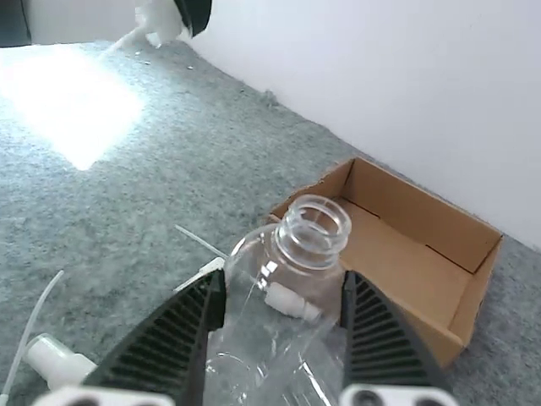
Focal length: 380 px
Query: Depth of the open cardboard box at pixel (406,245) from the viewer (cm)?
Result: 36.2 centimetres or so.
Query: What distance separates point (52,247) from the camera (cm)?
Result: Close to 27.6 centimetres.
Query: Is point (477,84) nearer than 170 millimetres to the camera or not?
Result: no
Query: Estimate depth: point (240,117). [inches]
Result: Estimated at 19.0 inches.
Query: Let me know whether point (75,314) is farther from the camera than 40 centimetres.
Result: no
